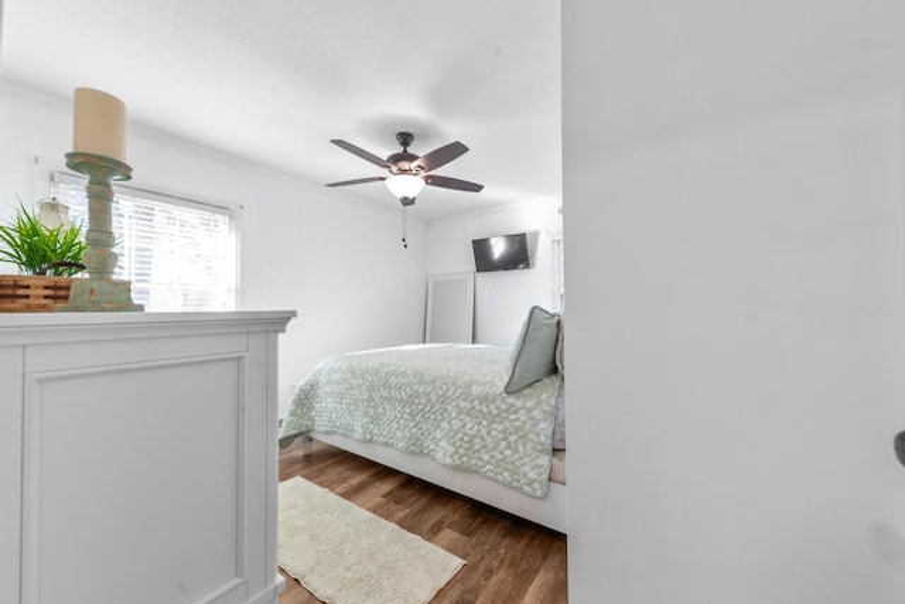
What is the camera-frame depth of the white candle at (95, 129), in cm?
81.4
